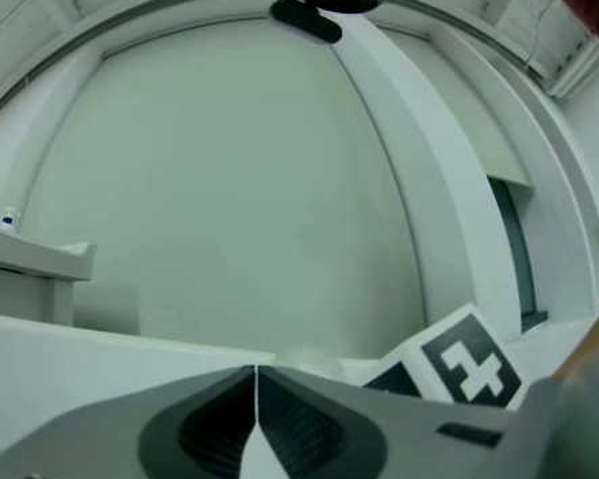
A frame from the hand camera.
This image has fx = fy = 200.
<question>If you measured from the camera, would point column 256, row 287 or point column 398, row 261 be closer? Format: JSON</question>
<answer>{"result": "point column 256, row 287"}</answer>
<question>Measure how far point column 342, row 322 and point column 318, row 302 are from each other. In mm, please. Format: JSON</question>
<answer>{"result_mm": 80}</answer>
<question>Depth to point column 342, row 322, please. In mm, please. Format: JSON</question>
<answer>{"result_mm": 484}</answer>
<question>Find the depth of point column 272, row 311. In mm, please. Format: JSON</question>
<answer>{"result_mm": 466}</answer>
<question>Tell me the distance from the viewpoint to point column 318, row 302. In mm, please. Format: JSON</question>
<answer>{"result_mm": 493}</answer>
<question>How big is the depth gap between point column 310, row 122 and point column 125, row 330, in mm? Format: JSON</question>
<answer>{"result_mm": 304}</answer>
